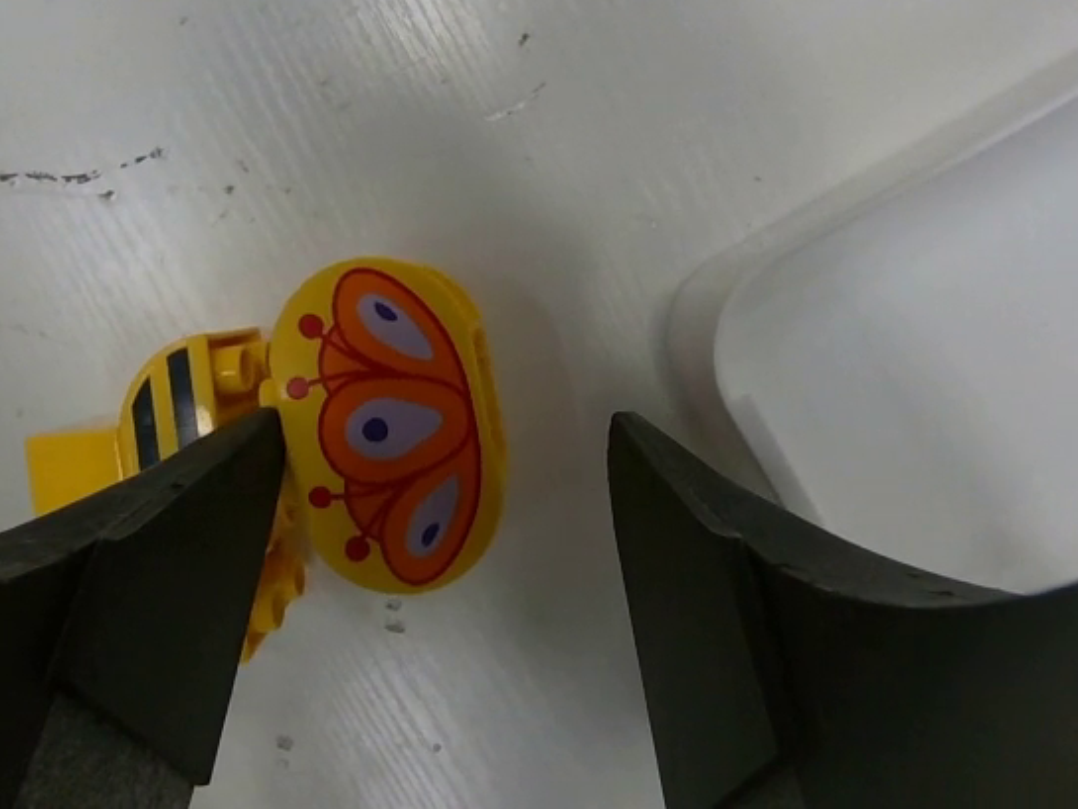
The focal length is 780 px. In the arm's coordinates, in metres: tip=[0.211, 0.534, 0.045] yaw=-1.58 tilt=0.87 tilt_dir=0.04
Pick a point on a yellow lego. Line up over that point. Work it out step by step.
Yellow lego: at (392, 424)
Spot straight below the gripper: (441, 428)
Offset right in the picture ≈ -0.008 m
Offset up in the picture ≈ 0.002 m
Picture right, in the arm's axes = (cos(yaw), sin(yaw)) = (cos(-1.58), sin(-1.58)) = (-0.009, -1.000)
Picture up, in the arm's axes = (-sin(yaw), cos(yaw)) = (1.000, -0.009)
Move = offset right × picture right + offset up × picture up = -0.008 × (-0.009, -1.000) + 0.002 × (1.000, -0.009) = (0.002, 0.008) m
Target = tip + move = (0.211, 0.534) + (0.002, 0.008) = (0.213, 0.542) m
Distance to move = √(0.002² + 0.008²) = 0.008 m
Lined up already (within 0.02 m)? 0.008 < 0.02, so yes
